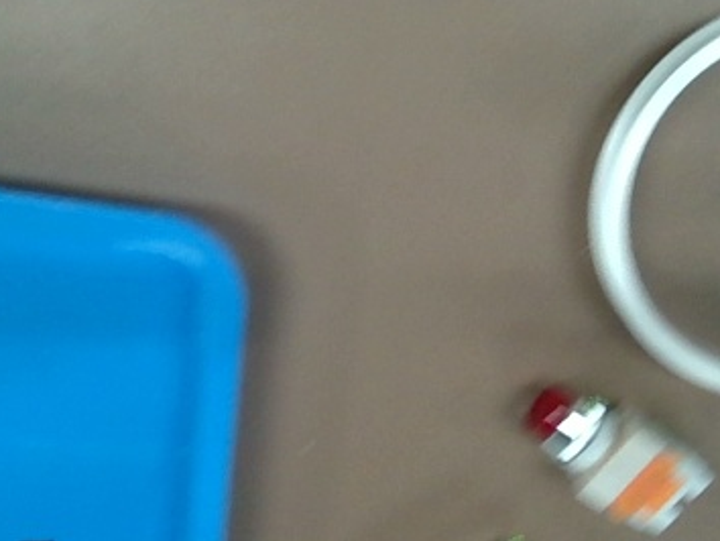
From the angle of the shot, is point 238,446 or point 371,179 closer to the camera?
point 371,179

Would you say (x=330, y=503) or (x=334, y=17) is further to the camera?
(x=330, y=503)

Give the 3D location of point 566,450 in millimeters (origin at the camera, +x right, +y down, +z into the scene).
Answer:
(90, 79, 345)

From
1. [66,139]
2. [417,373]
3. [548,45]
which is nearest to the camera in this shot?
[548,45]

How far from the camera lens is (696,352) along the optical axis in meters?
0.337

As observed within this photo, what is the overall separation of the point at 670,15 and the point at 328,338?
196 millimetres

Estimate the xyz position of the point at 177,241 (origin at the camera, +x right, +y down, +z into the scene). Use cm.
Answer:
(-7.4, -1.2, 32.0)

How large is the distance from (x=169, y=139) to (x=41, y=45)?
6.6 cm

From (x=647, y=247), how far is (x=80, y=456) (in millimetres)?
287

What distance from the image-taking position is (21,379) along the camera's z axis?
376 mm

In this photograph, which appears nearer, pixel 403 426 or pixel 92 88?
pixel 92 88

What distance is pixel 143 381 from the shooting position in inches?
14.67

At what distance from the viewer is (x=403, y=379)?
368 mm

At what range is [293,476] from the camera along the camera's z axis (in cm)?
38.6

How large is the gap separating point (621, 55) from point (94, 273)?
0.246 meters

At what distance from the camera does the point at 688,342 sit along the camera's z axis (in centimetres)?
35.5

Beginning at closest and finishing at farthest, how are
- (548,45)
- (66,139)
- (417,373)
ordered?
(548,45), (66,139), (417,373)

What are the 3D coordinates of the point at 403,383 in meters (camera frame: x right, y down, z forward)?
(0.020, 0.053, 0.368)

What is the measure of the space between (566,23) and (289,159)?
0.126 meters

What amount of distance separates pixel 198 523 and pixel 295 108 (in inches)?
7.64

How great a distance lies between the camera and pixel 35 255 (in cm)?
35.7

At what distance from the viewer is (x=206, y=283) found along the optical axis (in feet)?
1.064

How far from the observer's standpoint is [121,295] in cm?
36.0
